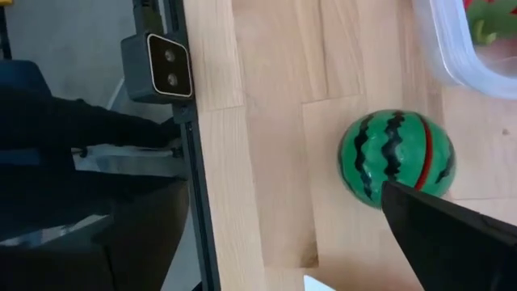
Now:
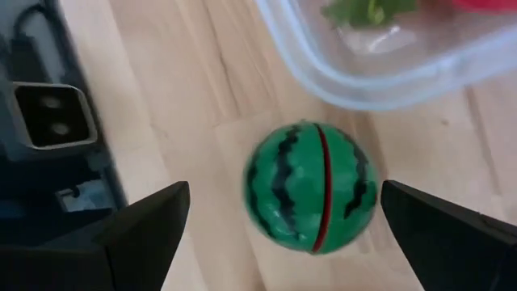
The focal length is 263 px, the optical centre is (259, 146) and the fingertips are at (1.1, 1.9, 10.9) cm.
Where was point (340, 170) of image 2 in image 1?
[435, 148]
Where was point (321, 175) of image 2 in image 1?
[423, 148]
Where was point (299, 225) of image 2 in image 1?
[399, 181]
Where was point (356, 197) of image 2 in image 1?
[447, 168]
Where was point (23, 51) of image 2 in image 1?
[150, 6]
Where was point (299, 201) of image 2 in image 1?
[404, 163]
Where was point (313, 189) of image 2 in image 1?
[416, 157]
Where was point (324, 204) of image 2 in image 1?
[422, 170]
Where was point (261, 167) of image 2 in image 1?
[371, 135]
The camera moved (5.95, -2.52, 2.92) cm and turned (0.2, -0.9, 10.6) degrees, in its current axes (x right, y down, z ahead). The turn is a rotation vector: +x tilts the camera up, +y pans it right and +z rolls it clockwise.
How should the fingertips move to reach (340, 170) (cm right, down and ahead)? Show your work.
Same point in image 1: (435, 148)
Lens distortion: small
Corrected for the turn = (435, 148) rotated by (-0.2, 0.9, -10.6) degrees = (438, 116)
Shift in x = 438 - 340 = 98 px
Pixels from centre = 438 - 259 = 179 px
Depth = (focal length * move right - pixels from centre * move ahead) / shift = (263 * 5.95 - 179 * 2.92) / 98 = (1564.85 - 522.68) / 98 = 1042.17 / 98 = 10.6 cm
Right of the camera = (x - centre x) * depth / focal length = (340 - 259) * 10.6 / 263 = 3.3 cm
Down from the camera = (y - centre y) * depth / focal length = (170 - 146) * 10.6 / 263 = 1.0 cm
Offset = (right, down, depth) - fingertips = (3.3, 1.0, 10.6) - (1.1, 1.9, 10.9) = (2.2, -0.9, -0.3) cm
Between the fingers? maybe
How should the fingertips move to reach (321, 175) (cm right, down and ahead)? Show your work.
Same point in image 1: (423, 148)
Lens distortion: small
Corrected for the turn = (423, 148) rotated by (-0.2, 0.9, -10.6) degrees = (426, 118)
Shift in x = 426 - 321 = 105 px
Pixels from centre = 426 - 259 = 167 px
Depth = (focal length * move right - pixels from centre * move ahead) / shift = (263 * 5.95 - 167 * 2.92) / 105 = (1564.85 - 487.64) / 105 = 1077.21 / 105 = 10.3 cm
Right of the camera = (x - centre x) * depth / focal length = (321 - 259) * 10.3 / 263 = 2.4 cm
Down from the camera = (y - centre y) * depth / focal length = (175 - 146) * 10.3 / 263 = 1.1 cm
Offset = (right, down, depth) - fingertips = (2.4, 1.1, 10.3) - (1.1, 1.9, 10.9) = (1.3, -0.8, -0.6) cm
Between the fingers? yes
